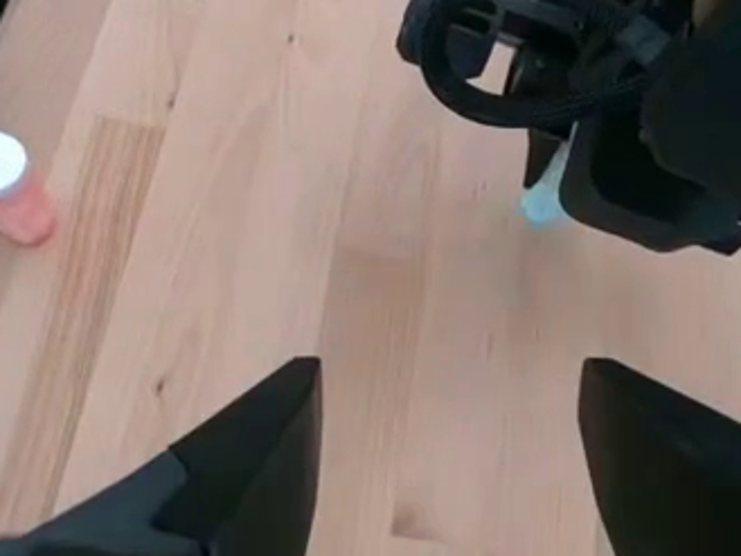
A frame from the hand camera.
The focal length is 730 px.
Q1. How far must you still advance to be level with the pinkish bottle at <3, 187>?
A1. 0.177 m.

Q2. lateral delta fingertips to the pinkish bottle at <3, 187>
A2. Left by 0.159 m.

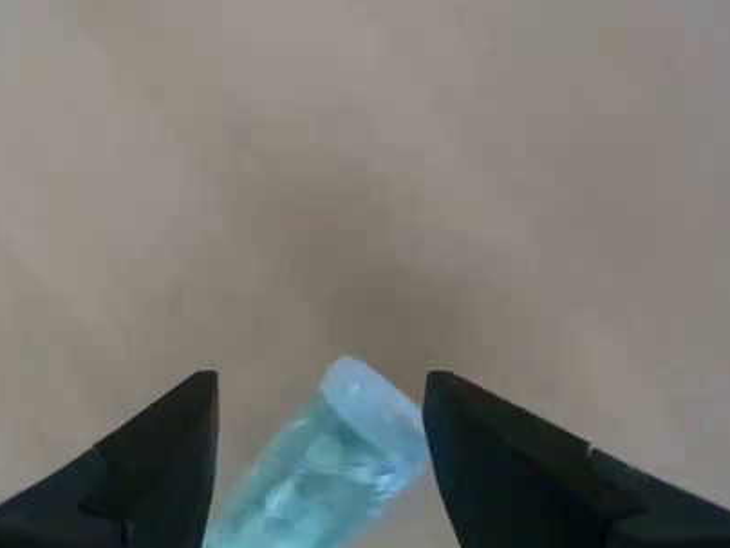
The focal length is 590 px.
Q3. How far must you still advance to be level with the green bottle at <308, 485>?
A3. 0.013 m.

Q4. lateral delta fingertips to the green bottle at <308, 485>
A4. Left by 0.005 m.

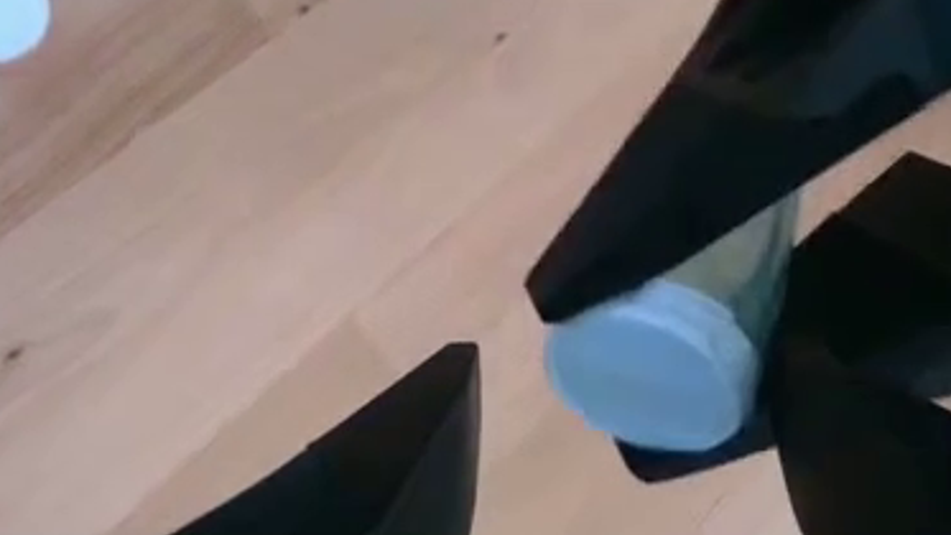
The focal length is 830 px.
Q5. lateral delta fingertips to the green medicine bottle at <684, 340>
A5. Right by 0.006 m.

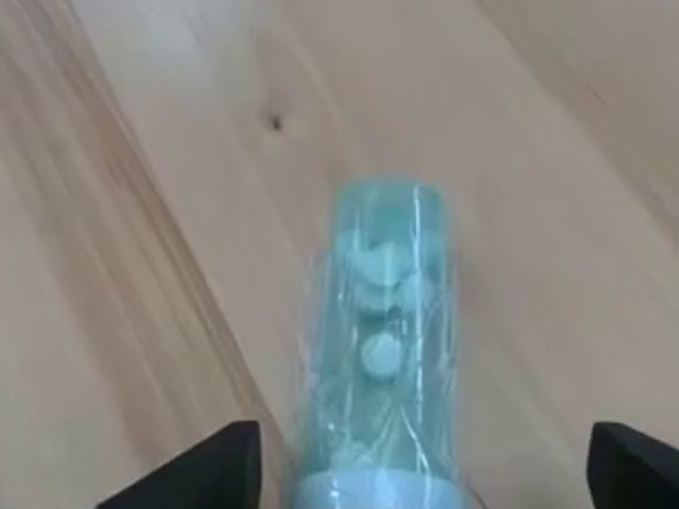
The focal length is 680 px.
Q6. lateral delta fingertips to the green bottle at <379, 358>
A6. Left by 0.010 m.

